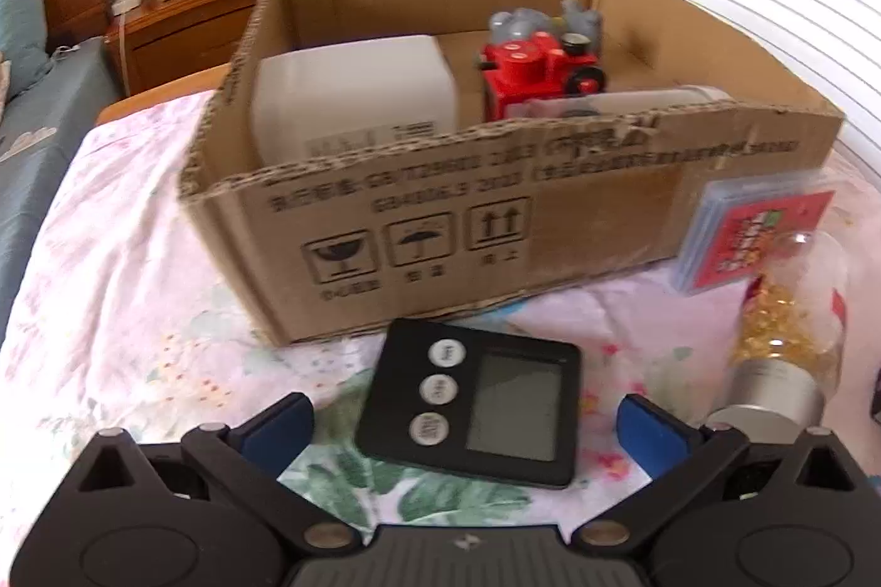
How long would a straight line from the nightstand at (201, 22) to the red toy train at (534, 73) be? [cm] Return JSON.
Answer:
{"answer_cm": 96.4}
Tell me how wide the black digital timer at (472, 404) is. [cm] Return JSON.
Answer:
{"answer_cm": 6.9}
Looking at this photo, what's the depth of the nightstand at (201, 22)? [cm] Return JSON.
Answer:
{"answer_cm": 76.4}
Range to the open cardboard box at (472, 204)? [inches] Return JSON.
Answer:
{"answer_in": 5.2}
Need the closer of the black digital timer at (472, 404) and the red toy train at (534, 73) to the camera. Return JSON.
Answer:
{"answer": "black digital timer"}
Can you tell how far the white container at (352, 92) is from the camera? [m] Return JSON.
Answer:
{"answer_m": 0.171}
